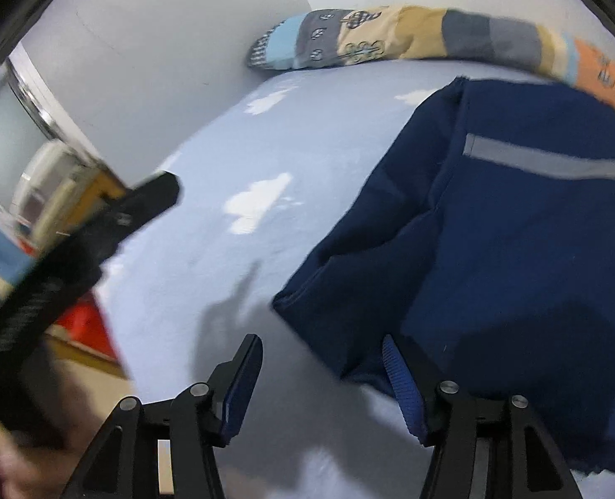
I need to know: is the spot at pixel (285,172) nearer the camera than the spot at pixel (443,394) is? No.
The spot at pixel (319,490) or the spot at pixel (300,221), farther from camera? The spot at pixel (300,221).
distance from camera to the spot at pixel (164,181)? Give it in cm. Approx. 8.9 centimetres.
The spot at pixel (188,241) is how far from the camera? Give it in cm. Approx. 27.0 centimetres.
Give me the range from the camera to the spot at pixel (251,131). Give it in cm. Approx. 40.7 centimetres.
